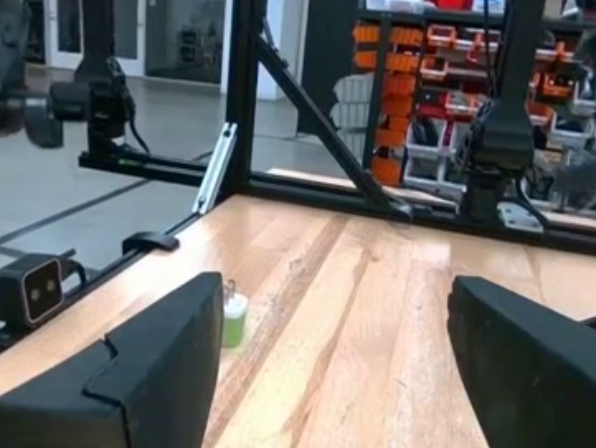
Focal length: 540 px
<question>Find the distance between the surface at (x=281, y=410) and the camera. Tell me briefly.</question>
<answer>Close to 0.380 m.</answer>
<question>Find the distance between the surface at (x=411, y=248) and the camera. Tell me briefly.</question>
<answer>Close to 0.700 m.</answer>
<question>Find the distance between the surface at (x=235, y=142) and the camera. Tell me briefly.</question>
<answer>Close to 0.804 m.</answer>
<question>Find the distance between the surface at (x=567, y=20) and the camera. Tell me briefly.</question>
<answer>Close to 2.042 m.</answer>
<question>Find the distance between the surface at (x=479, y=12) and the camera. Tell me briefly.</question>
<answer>Close to 2.184 m.</answer>
